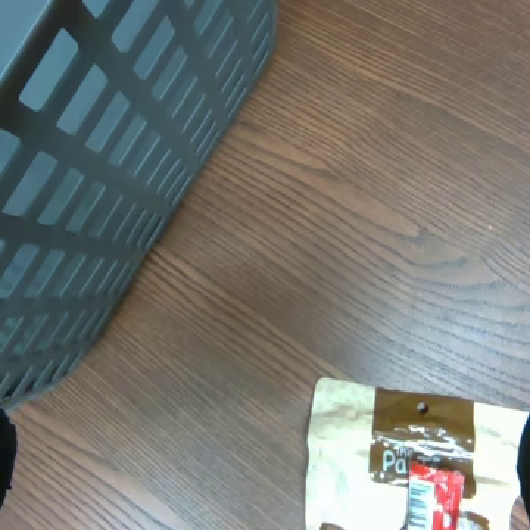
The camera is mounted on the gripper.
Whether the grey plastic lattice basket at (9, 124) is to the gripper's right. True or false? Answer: False
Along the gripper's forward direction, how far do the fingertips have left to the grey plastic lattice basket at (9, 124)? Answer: 76 millimeters
